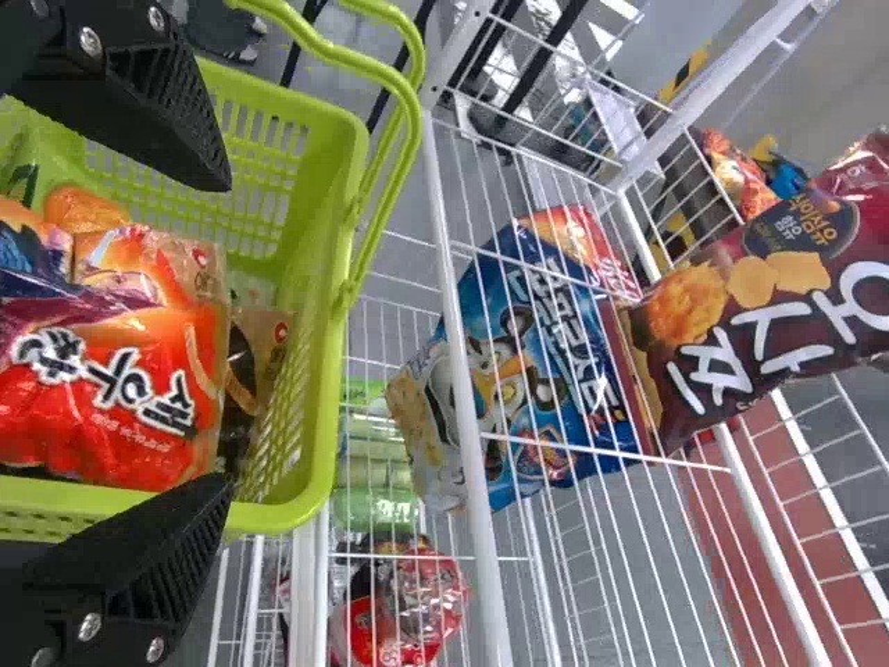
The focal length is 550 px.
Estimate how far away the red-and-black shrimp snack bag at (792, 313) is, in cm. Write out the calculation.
Real size ≈ 11.9 cm
Edge pixels: (735, 230), (831, 370)
Size in the image = √((831 - 735)² + (370 - 230)²) = 170 px
Distance from the camera = focal length × real size / size in the image = 550 × 11.9 / 170 = 38.5 cm
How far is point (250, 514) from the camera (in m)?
0.252
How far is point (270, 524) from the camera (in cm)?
25.4
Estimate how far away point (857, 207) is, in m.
0.360
